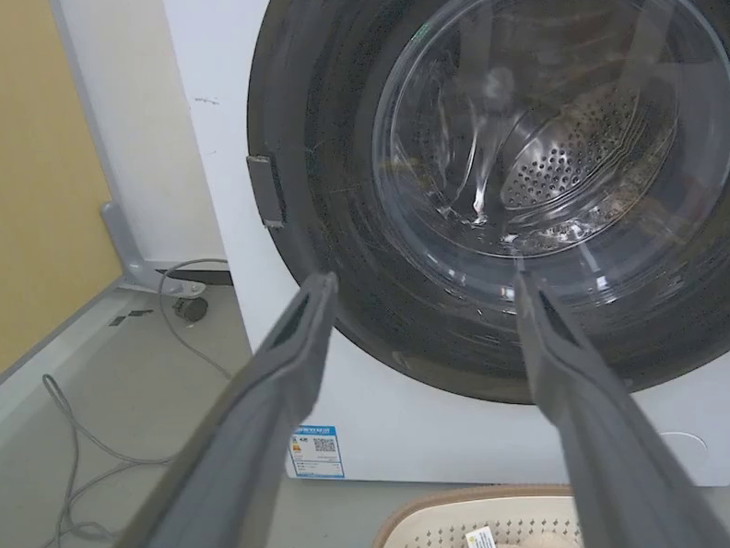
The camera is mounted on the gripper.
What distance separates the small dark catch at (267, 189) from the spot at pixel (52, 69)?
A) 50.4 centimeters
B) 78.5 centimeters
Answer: B) 78.5 centimeters
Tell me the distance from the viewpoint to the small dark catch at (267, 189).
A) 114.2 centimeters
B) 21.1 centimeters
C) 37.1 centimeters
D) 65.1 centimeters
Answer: C) 37.1 centimeters
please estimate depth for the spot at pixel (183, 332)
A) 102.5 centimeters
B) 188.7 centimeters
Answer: A) 102.5 centimeters
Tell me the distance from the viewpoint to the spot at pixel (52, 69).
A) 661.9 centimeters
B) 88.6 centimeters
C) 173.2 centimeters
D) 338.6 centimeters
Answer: B) 88.6 centimeters
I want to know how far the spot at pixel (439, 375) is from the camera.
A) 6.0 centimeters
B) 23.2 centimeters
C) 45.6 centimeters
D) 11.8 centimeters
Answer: C) 45.6 centimeters
